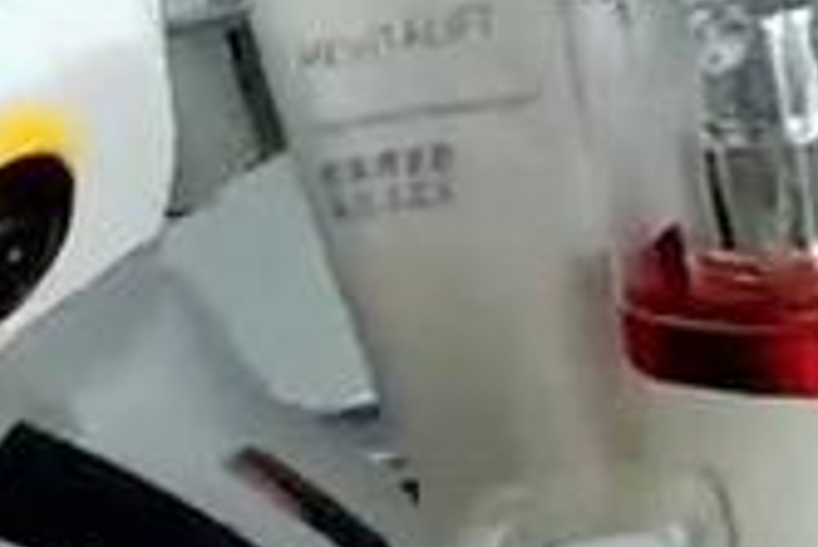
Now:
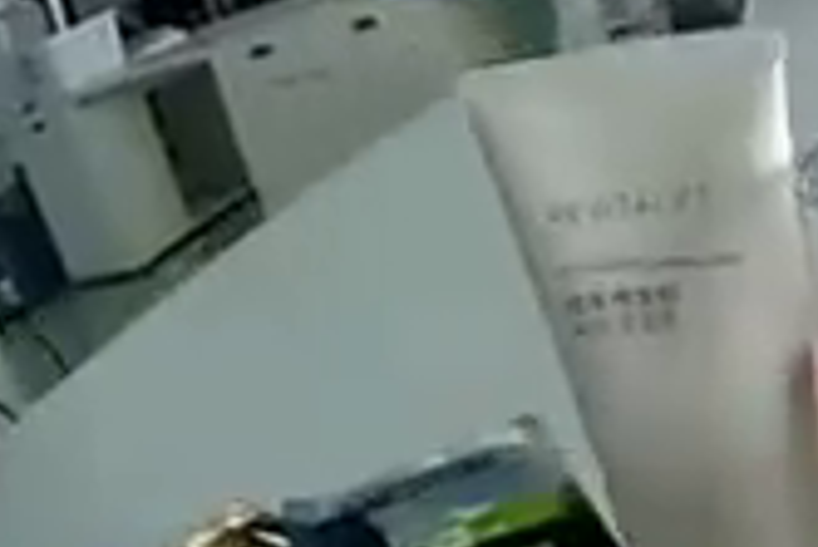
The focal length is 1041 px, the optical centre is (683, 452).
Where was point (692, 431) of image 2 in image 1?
[472, 349]
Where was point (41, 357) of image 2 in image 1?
hidden
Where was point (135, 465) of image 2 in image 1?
hidden
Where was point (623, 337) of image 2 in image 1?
[389, 218]
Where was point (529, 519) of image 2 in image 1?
hidden
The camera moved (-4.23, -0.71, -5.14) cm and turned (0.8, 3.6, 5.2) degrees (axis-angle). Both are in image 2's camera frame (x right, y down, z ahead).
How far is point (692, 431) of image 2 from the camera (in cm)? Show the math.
Same point in image 1: (472, 349)
Lens distortion: small
Without the rotation = (472, 349) rotated by (-0.8, -3.6, -5.2) degrees = (395, 385)
Parallax in x = 395 − 692 = -297 px
Pixels from centre = 395 − 683 = -288 px
Depth = (focal length × move right − pixels from centre × move ahead) ÷ parallax = (1041 × (-4.23) − (-288) × (-5.14)) ÷ (-297) = (-4403.43 − 1480.32) ÷ (-297) = -5883.75 ÷ (-297) = 19.8 cm
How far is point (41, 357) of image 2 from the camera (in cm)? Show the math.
Same point in image 1: hidden, so can't triangulate
Estimated depth ≈ 285.3 cm
